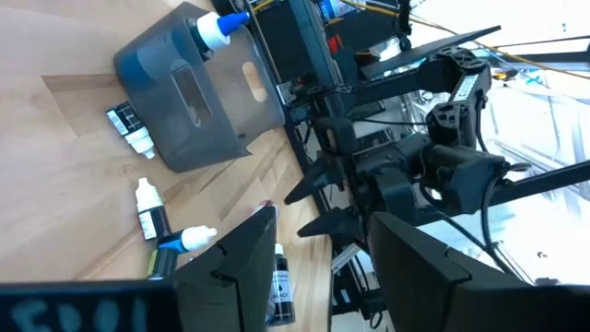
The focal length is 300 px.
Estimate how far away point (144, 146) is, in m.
0.206
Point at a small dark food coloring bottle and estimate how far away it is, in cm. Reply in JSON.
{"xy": [281, 293], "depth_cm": 29.4}
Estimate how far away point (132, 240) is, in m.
0.181
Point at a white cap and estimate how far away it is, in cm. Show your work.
Position in the image: (197, 235)
Edge pixels: (181, 242), (215, 231)
Size in the image = √((215 - 181)² + (242 - 231)²) = 36 px
Physical size ≈ 2.2 cm
Distance from the camera = focal length × physical size / size in the image = 300 × 2.2 / 36 = 18.3 cm
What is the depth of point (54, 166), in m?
0.152
